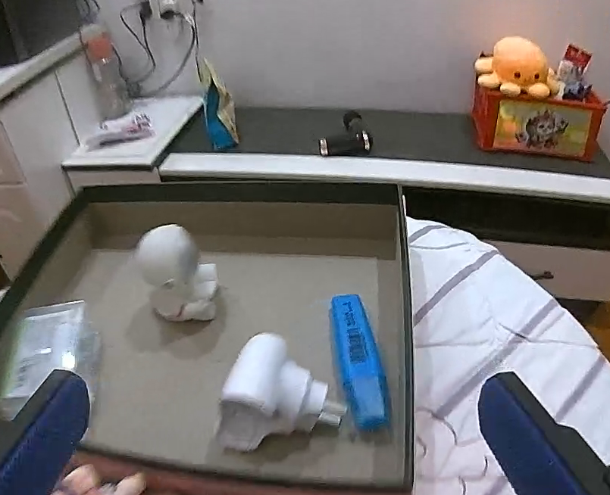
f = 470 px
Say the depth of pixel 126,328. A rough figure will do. Roughly 33 centimetres
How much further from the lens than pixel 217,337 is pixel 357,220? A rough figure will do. Roughly 5 centimetres
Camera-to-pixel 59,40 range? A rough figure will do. Roughly 111 centimetres
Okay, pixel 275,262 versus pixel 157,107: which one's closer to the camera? Pixel 275,262
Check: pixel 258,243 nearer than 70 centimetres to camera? Yes
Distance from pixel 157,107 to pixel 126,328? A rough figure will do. Roughly 115 centimetres
